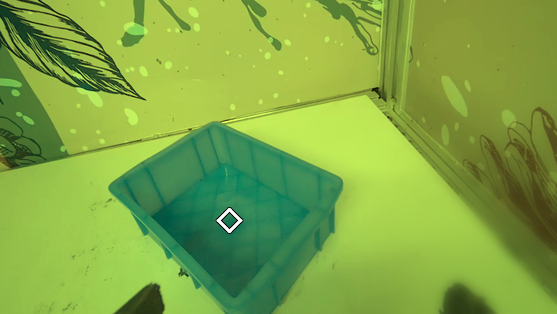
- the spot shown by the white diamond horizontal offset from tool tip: Left 8 centimeters.
